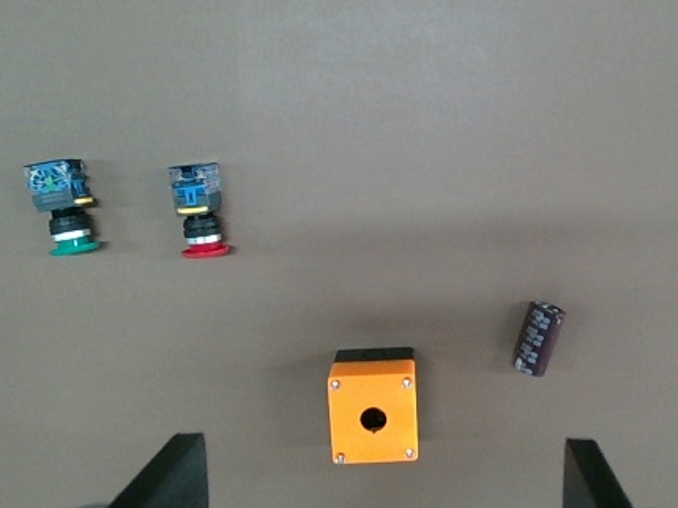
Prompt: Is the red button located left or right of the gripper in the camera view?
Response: left

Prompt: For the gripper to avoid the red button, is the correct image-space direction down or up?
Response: down

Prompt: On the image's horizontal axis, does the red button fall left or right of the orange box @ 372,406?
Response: left

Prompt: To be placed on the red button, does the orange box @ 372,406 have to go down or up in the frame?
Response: up

